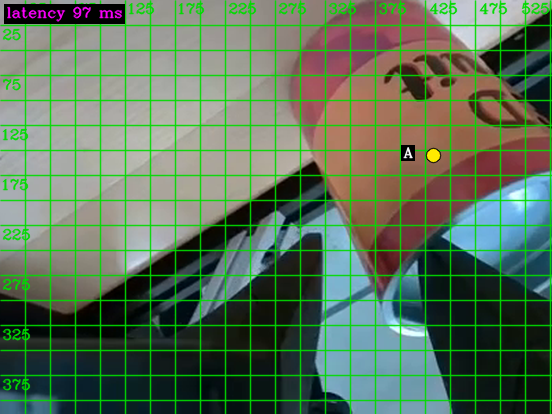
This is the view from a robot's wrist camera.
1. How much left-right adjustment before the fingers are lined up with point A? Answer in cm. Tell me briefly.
Approximately 1.3 centimeters to the right.
